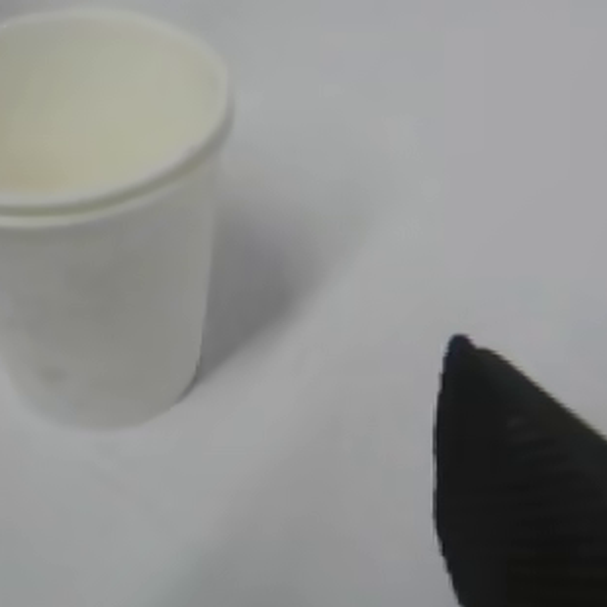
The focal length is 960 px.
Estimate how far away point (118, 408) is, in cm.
24.1
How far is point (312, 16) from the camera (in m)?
0.402
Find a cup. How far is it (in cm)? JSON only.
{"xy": [67, 210], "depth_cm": 19.2}
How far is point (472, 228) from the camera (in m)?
0.299
